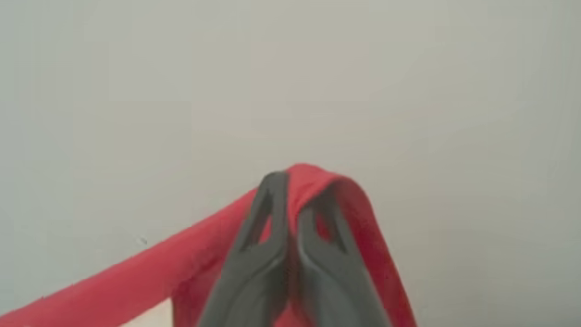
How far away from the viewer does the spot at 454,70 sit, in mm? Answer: 450 mm, roughly.
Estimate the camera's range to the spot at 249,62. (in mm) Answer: Its depth is about 466 mm.
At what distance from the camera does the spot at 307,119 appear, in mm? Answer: 497 mm from the camera.
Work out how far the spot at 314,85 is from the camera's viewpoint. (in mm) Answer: 479 mm or so.
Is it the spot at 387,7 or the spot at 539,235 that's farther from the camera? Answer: The spot at 539,235, I'd say.
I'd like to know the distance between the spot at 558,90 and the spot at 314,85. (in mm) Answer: Looks like 248 mm.
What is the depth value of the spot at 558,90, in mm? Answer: I'd estimate 441 mm.
